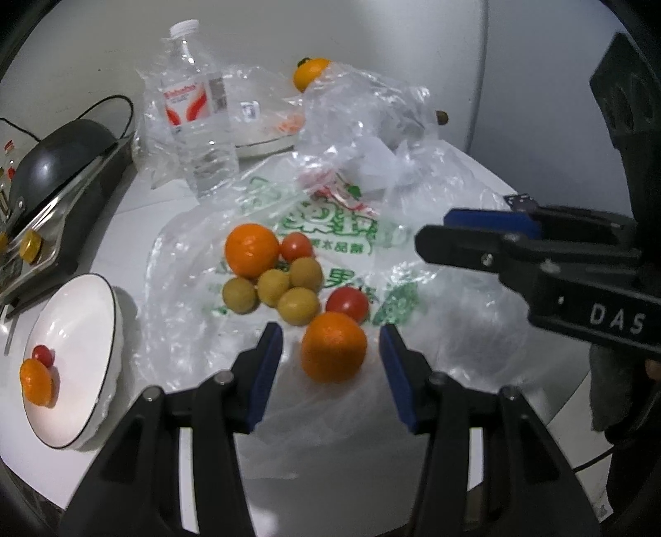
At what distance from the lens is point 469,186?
211mm

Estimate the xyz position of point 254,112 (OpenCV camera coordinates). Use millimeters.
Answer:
(-109, -225, 312)

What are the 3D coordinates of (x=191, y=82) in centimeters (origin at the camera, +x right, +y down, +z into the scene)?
(-13.2, -17.6, 16.8)

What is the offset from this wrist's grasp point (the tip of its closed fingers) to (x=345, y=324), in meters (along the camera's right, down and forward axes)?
(0.009, -0.004, 0.001)

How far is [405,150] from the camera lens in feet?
0.768

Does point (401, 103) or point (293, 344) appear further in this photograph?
point (401, 103)

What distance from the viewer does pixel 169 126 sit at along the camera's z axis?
20.1 cm

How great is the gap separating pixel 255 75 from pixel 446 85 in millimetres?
600

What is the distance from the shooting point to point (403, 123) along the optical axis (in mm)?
224

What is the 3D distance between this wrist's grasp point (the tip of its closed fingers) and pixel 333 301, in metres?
0.031

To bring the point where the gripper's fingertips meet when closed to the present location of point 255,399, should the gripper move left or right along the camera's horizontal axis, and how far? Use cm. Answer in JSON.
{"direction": "left", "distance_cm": 2.4}

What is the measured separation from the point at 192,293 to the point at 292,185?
0.426 ft

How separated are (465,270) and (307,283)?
12.8cm

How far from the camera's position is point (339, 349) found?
0.123 m

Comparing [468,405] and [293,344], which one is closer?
[468,405]

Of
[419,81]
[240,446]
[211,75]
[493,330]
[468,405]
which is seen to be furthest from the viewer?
[419,81]

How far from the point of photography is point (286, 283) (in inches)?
6.85

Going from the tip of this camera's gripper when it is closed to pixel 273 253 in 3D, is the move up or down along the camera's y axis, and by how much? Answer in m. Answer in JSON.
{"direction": "up", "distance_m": 0.045}

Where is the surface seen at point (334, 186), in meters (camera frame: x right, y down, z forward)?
(0.005, -0.076, 0.234)

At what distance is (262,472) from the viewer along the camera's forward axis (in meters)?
0.103

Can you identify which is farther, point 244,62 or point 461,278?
point 244,62

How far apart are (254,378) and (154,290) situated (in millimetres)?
114

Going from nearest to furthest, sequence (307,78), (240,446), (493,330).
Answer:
1. (240,446)
2. (493,330)
3. (307,78)

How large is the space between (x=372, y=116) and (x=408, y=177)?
0.239 ft

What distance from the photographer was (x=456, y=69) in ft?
1.698

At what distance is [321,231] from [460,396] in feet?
0.640

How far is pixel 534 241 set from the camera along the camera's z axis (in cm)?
6.8
